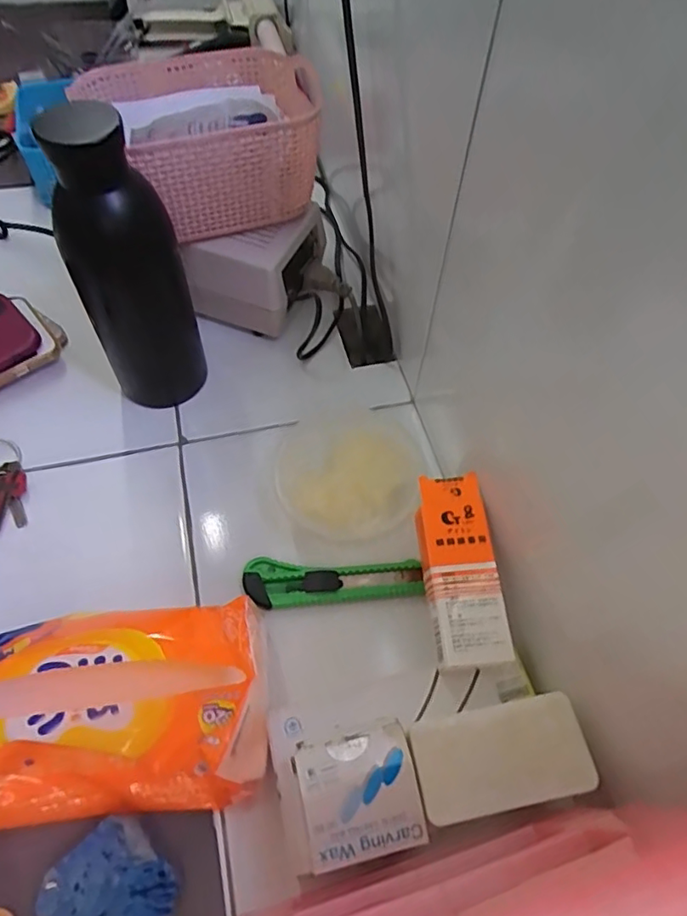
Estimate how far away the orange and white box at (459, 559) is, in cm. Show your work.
Endpoints: (443, 478), (479, 668)
Real size ~ 11.8 cm
Apparent size = sqrt((479 - 443)**2 + (668 - 478)**2) = 193 px
Focal length ~ 560 px
Distance = focal length * real size / apparent size = 560 * 11.8 / 193 = 34.2 cm
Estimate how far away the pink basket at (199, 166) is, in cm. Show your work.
Endpoints: (67, 98), (321, 98)
Real size ~ 19.5 cm
Apparent size = 321 - 67 = 254 px
Distance = focal length * real size / apparent size = 560 * 19.5 / 254 = 43.0 cm
